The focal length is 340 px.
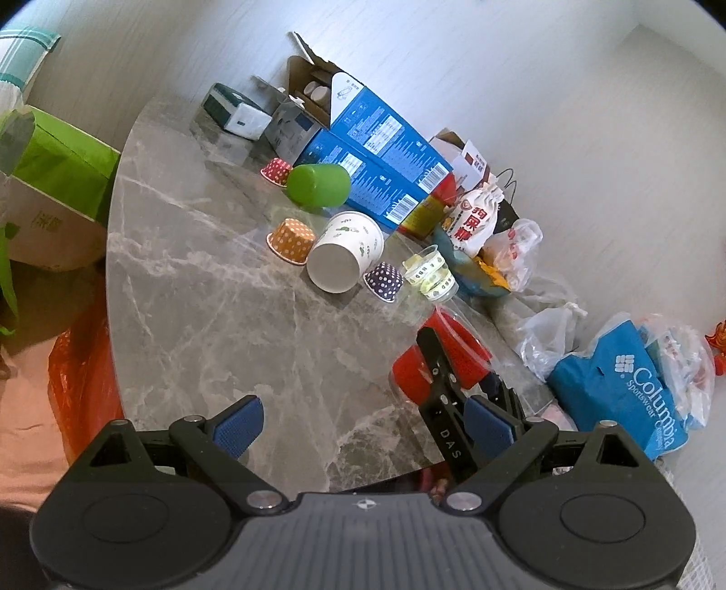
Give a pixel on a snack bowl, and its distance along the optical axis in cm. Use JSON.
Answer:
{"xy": [472, 268], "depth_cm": 68.3}

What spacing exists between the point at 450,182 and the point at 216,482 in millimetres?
837

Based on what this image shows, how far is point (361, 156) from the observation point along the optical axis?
1.852 feet

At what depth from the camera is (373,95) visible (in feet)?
1.530

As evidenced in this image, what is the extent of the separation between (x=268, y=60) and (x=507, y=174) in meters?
0.889

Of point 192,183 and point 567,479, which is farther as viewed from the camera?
point 192,183

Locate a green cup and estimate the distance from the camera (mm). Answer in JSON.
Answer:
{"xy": [320, 184], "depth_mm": 440}

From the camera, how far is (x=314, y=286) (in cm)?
31.6

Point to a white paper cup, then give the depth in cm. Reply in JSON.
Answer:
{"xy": [343, 258], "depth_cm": 30.0}

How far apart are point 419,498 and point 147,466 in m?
0.062

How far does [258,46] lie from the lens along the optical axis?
501 millimetres

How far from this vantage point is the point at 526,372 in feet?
2.115

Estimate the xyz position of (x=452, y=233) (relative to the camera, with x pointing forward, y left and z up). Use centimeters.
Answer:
(69.4, -19.3, 19.1)

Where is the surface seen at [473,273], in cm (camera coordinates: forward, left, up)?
(69.0, -23.7, 10.5)

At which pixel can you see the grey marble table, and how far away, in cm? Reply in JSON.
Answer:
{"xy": [204, 317], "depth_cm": 19.6}

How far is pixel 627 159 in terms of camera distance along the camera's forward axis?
2.625ft

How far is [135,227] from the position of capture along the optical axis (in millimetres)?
200

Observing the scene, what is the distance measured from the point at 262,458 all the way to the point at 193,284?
0.125 meters

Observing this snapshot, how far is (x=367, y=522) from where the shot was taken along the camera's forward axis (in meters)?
0.054

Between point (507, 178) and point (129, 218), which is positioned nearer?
point (129, 218)

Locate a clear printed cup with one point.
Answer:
(430, 269)

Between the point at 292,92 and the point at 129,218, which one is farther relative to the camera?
the point at 292,92
